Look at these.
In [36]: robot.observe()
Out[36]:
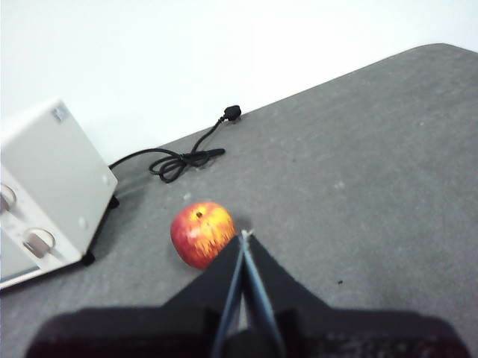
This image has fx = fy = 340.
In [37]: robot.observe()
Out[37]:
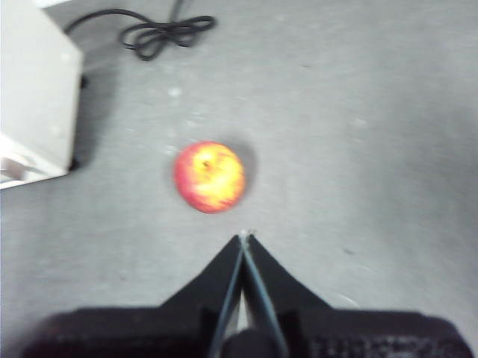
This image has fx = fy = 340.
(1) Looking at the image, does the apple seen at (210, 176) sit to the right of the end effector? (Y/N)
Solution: N
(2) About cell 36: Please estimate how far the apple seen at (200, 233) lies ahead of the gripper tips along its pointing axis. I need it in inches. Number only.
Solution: 8
